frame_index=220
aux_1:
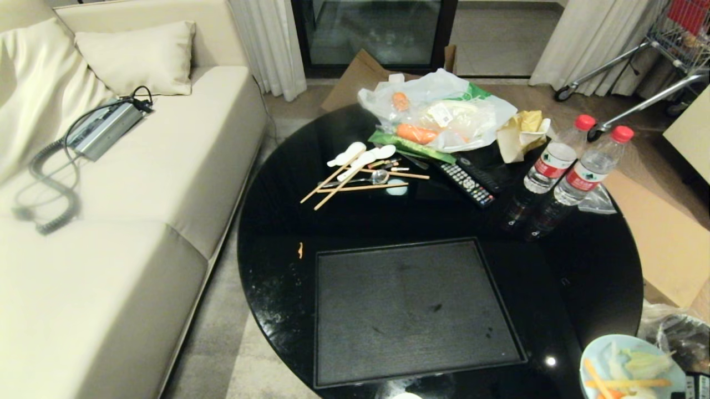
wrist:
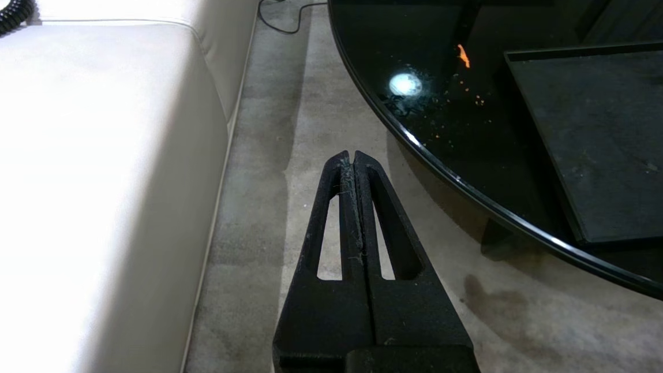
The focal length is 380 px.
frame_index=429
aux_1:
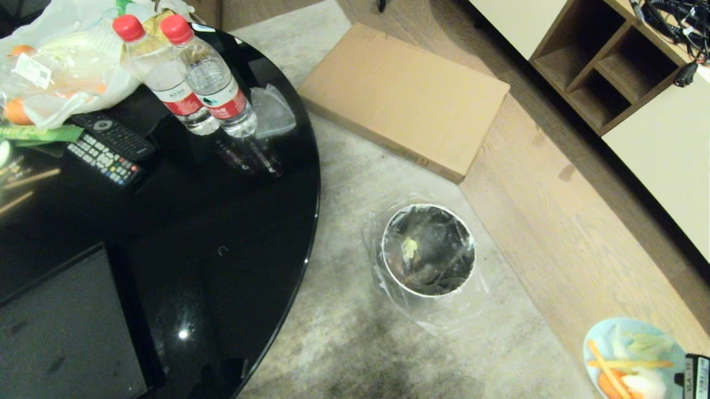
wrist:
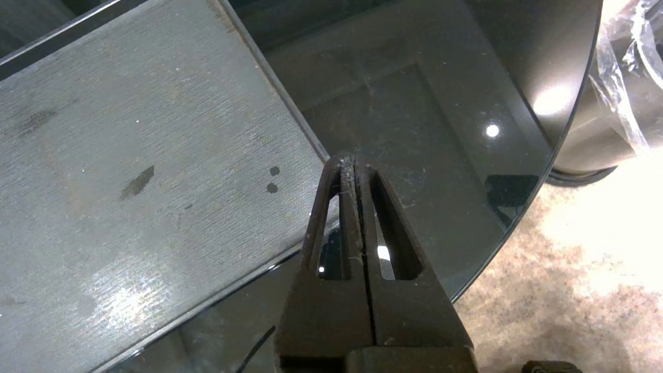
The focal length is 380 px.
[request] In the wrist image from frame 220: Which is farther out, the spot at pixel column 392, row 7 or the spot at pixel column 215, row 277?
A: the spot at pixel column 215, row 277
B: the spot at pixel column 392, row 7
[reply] A: the spot at pixel column 215, row 277
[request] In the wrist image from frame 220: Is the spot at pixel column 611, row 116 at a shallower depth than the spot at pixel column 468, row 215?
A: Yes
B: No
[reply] A: Yes
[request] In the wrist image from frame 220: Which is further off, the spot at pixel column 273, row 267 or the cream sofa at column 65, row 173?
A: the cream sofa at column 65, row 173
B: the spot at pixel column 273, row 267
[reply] B: the spot at pixel column 273, row 267
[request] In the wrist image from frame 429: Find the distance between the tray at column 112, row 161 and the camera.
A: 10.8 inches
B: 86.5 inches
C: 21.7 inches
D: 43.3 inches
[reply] A: 10.8 inches
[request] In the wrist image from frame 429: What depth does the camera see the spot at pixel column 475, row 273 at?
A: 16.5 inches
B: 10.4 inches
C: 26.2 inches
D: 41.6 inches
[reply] B: 10.4 inches
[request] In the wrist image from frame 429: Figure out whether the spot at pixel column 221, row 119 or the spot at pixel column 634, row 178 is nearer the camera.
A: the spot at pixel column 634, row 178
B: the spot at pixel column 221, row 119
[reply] B: the spot at pixel column 221, row 119
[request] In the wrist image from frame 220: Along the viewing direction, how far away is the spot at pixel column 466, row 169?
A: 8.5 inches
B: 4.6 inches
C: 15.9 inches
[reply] C: 15.9 inches
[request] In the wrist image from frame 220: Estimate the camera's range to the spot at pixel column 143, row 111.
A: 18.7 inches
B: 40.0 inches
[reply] A: 18.7 inches
